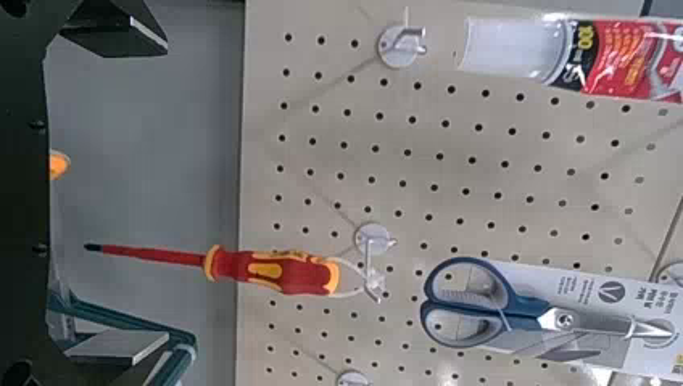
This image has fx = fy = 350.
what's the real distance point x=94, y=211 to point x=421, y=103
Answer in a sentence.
Taking depth into account, point x=94, y=211 and point x=421, y=103 are 381 mm apart.

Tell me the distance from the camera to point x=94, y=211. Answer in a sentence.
The z-distance from the camera to point x=94, y=211 is 400 mm.

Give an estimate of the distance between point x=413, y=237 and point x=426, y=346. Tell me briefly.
Straight-line distance, point x=413, y=237 to point x=426, y=346: 124 mm.

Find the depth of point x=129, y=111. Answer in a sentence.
The picture puts point x=129, y=111 at a depth of 364 mm.

